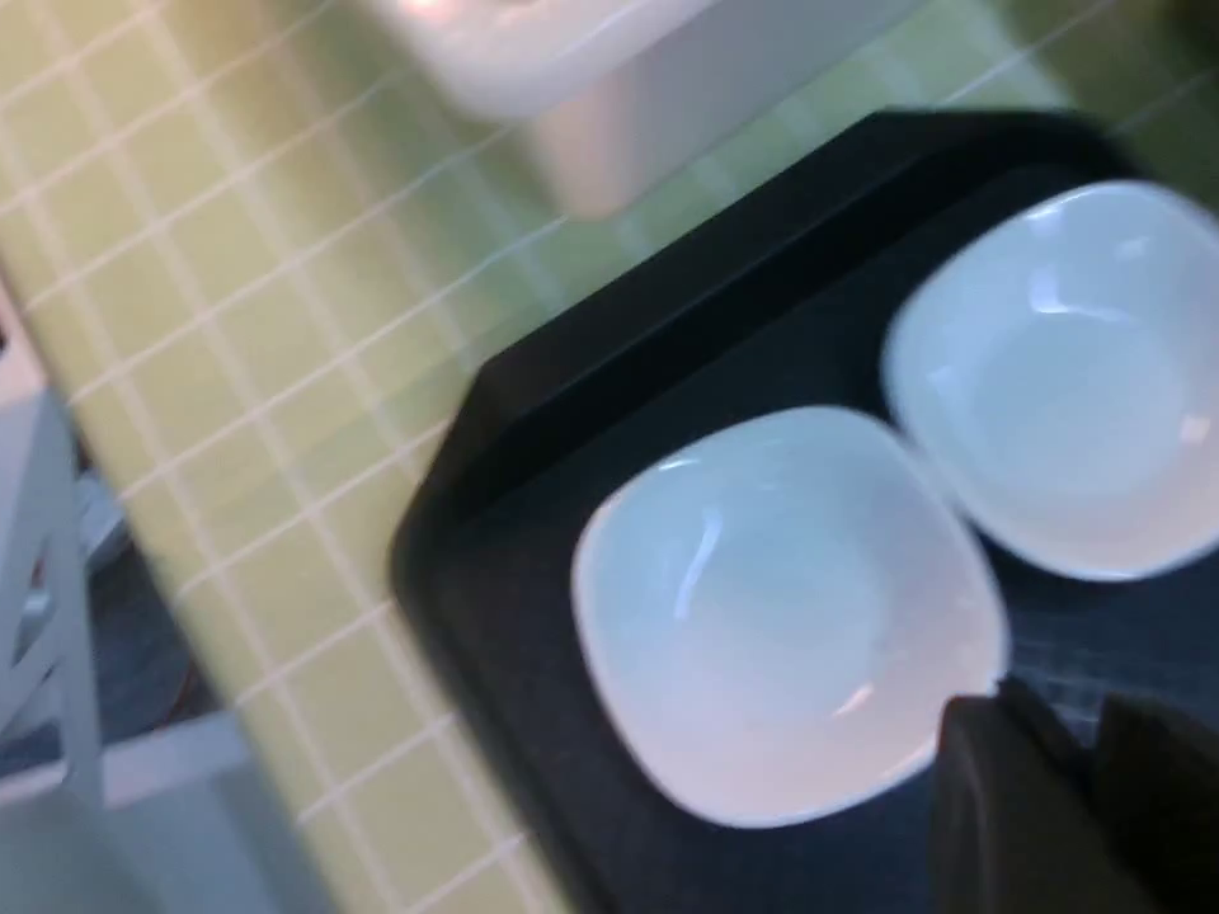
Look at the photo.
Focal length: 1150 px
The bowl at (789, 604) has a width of 12.2 cm.
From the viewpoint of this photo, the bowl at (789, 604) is 37.1 cm away.
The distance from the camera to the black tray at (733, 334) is 40.1 cm.
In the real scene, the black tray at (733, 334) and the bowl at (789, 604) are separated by 9.7 cm, point to point.
